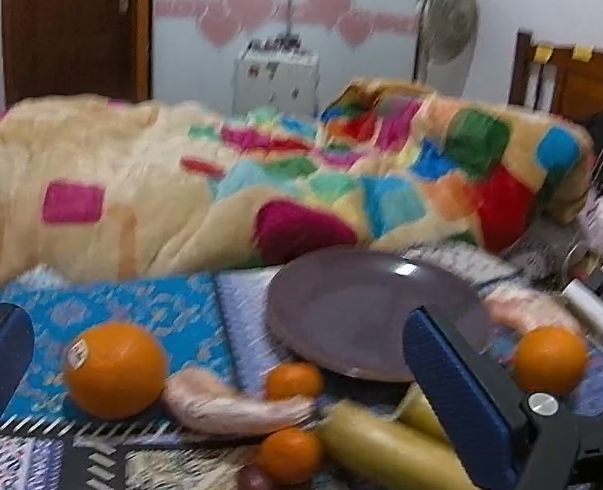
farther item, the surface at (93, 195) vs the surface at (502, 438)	The surface at (93, 195)
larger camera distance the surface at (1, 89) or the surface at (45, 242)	The surface at (1, 89)
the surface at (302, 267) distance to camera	16.6 in
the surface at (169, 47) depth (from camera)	75.6 in
